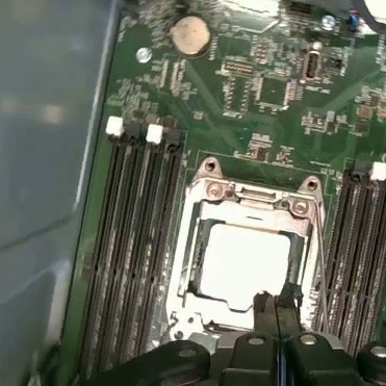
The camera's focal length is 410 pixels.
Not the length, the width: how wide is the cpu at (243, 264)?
About 1.7 in
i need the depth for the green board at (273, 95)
About 8.9 in
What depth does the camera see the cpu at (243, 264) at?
About 8.6 in
